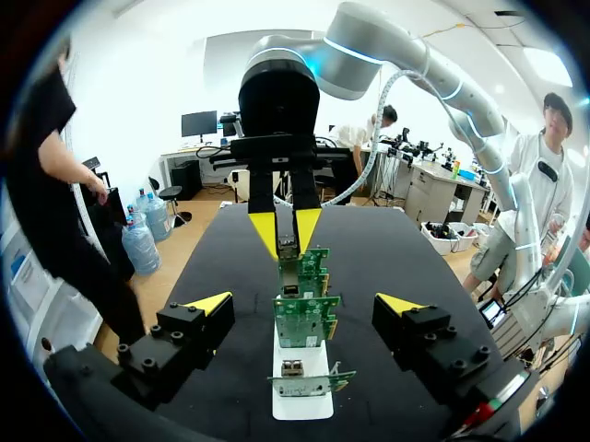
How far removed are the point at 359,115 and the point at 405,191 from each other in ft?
4.25

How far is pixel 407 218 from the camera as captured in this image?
0.66 m

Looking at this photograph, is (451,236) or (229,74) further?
(229,74)

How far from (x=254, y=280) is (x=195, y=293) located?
12.8 cm

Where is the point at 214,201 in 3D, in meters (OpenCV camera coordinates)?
(-1.220, -0.332, 2.458)

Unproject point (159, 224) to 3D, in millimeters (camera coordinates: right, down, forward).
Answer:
(-1429, -11, 1539)

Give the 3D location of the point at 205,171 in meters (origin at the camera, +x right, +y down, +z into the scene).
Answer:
(-1.612, -0.882, 2.817)

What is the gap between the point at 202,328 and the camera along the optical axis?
0.221ft

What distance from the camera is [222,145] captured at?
2118 millimetres

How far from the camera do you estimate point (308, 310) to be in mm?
185

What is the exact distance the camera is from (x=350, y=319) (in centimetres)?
30.9

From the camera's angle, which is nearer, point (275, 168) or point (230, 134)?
point (275, 168)

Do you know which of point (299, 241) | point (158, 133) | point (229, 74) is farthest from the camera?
point (229, 74)

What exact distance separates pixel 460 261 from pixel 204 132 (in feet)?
12.03

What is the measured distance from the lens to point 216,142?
2.31 metres

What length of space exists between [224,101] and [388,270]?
306.8 cm

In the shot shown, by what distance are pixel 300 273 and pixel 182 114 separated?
313.4cm

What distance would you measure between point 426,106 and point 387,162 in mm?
1294

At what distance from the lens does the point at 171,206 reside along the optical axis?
2.01 m

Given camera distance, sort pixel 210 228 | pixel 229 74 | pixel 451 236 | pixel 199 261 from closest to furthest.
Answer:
pixel 199 261 → pixel 210 228 → pixel 451 236 → pixel 229 74

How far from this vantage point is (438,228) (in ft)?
5.30

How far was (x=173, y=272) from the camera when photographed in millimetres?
1289

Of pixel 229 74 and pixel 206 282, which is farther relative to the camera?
pixel 229 74
